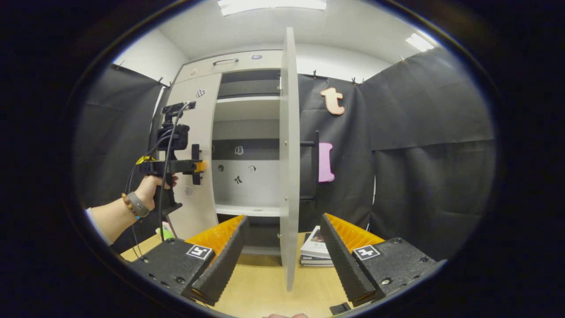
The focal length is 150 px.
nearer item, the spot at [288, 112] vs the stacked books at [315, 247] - The spot at [288, 112]
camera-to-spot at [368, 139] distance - 1012 mm
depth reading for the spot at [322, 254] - 491 mm
